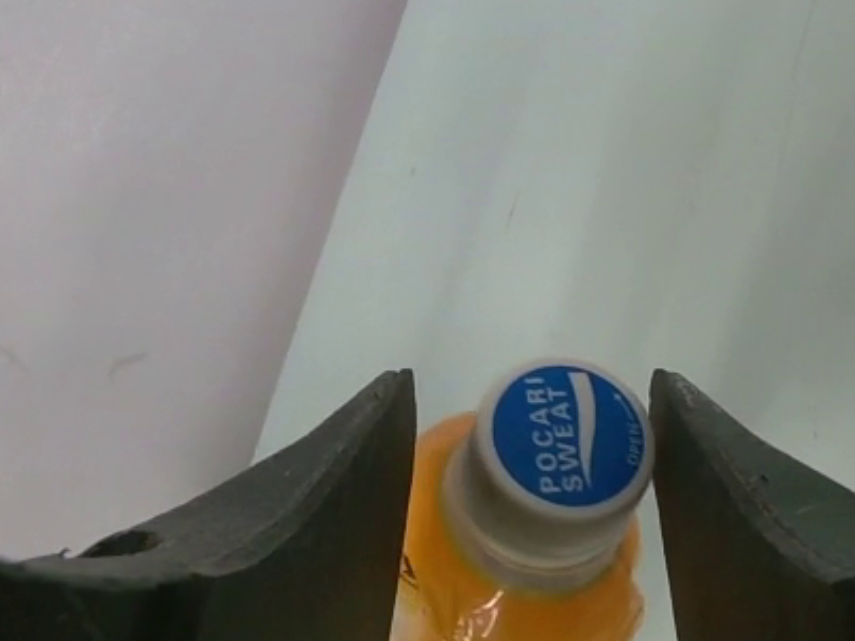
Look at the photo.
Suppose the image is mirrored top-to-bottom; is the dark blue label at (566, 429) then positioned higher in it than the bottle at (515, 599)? no
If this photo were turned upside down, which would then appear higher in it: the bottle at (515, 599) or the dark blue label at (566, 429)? the bottle
